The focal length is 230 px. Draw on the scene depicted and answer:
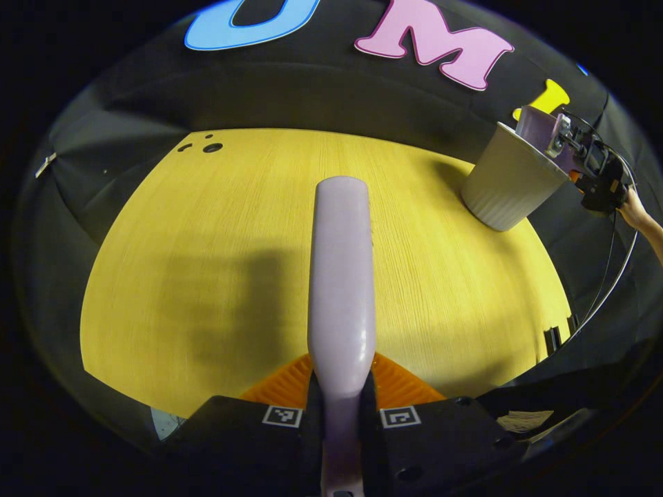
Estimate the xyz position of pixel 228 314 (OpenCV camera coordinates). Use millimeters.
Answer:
(-134, 96, 252)

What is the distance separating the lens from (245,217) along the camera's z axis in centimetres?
34.9

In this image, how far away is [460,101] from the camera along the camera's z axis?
0.409m

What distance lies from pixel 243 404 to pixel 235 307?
21.2cm

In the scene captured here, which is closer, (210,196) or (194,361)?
(194,361)

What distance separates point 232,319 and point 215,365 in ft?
0.240

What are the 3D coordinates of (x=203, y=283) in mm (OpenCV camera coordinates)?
(-180, 54, 269)

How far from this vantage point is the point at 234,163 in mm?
430

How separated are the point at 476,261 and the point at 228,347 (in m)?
0.461

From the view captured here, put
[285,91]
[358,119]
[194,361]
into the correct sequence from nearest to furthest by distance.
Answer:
[194,361] → [285,91] → [358,119]

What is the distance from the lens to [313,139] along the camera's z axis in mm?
541

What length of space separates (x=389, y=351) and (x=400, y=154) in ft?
1.918

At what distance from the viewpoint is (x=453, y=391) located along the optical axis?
219 millimetres

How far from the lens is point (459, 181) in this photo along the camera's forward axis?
22.25 inches

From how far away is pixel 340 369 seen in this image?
0.096m

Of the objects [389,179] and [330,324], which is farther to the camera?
[389,179]

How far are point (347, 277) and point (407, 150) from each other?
2.137ft

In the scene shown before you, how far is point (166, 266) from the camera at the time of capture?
0.269m

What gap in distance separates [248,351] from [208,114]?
0.666 meters

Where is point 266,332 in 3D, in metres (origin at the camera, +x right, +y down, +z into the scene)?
(-0.081, 0.117, 0.248)

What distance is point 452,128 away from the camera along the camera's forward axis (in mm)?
515

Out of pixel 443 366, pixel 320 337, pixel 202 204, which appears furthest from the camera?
pixel 202 204

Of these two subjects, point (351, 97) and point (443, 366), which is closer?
point (443, 366)
